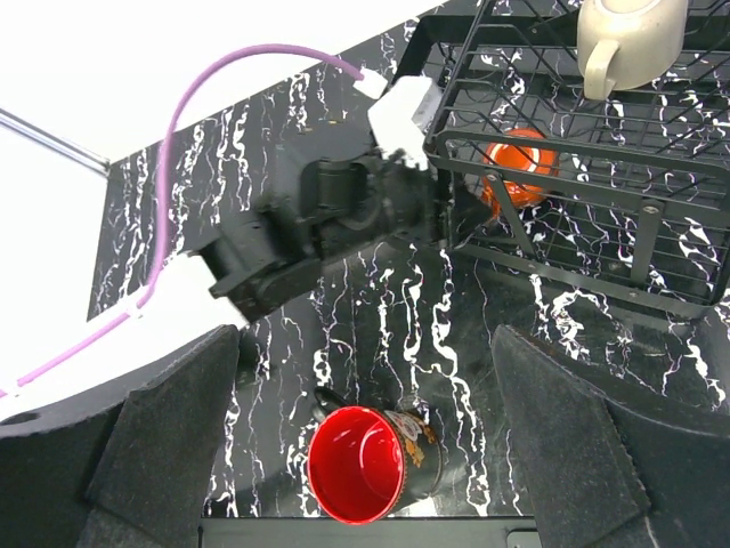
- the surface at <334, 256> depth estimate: 373 mm
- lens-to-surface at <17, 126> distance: 871 mm
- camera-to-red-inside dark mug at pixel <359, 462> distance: 471 mm
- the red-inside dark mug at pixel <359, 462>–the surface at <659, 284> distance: 357 mm
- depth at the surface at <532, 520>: 436 mm
